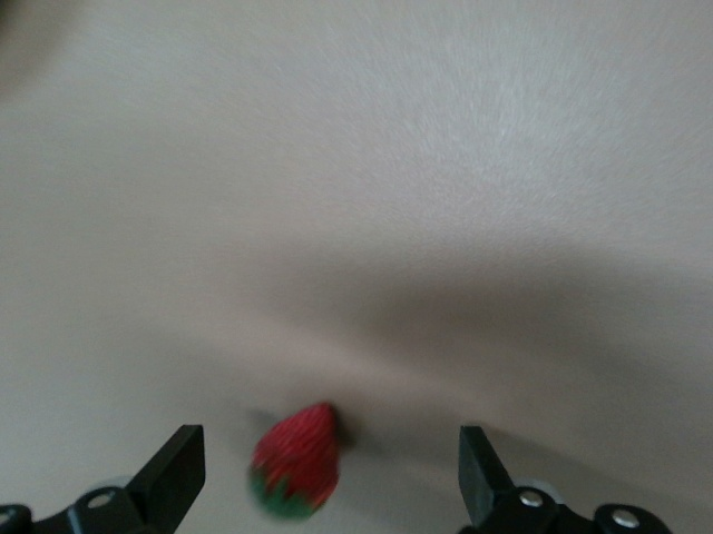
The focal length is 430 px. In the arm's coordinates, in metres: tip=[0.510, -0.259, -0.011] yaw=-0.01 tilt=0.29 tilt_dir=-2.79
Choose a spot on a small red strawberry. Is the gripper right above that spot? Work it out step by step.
Small red strawberry: at (295, 456)
Spot straight below the gripper: (332, 434)
Error right in the image ≈ -0.005 m
Error up in the image ≈ 0.004 m
Image right, in the arm's axes = (cos(yaw), sin(yaw)) = (cos(-0.01), sin(-0.01)) = (1.000, -0.010)
Image up, in the arm's axes = (-sin(yaw), cos(yaw)) = (0.010, 1.000)
Move = error right · image right + error up · image up = -0.005 · (1.000, -0.010) + 0.004 · (0.010, 1.000) = (-0.005, 0.004) m
New position = tip + move = (0.510, -0.259) + (-0.005, 0.004) = (0.505, -0.255) m
Distance to move = √((-0.005)² + 0.004²) = 0.006 m
Lined up (within 0.02 m)? 0.006 < 0.02, so yes
